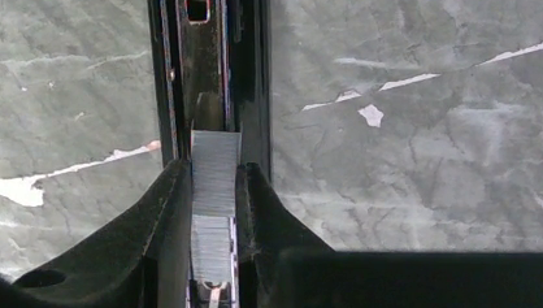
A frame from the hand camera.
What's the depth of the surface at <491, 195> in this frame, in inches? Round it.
8 in
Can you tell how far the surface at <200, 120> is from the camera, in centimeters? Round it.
15 cm
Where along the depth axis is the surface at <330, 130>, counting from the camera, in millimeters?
183 mm
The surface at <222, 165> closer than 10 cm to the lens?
no
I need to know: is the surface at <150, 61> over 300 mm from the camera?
no
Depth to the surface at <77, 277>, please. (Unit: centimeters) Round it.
7 cm
